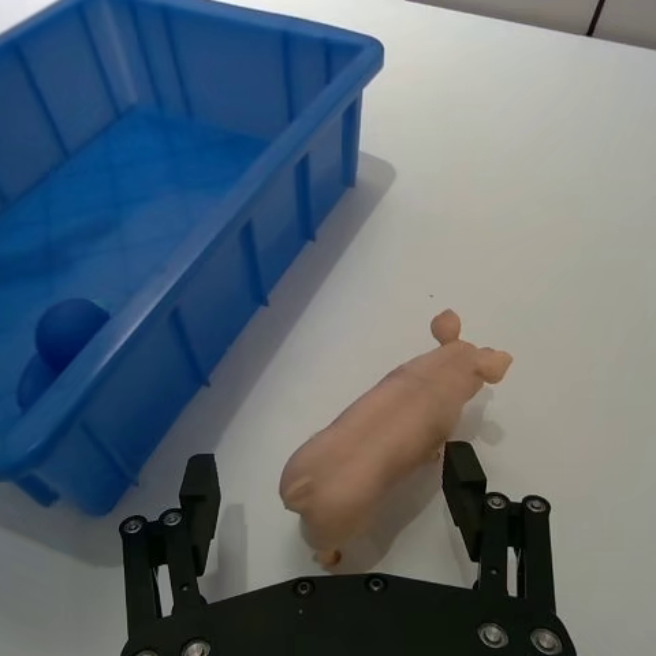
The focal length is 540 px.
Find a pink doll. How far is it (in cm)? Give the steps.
Location: (392, 417)
Edges: (357, 400), (422, 465)
Span in pixels = √((422 − 357)² + (465 − 400)²) = 92 px
Actual span ≈ 2.8 cm
Distance from the camera = focal length × actual span ÷ span in pixels = 540 × 2.8 ÷ 92 = 16.4 cm
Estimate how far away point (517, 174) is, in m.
0.305
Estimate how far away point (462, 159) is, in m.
0.314
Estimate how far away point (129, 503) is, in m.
0.196
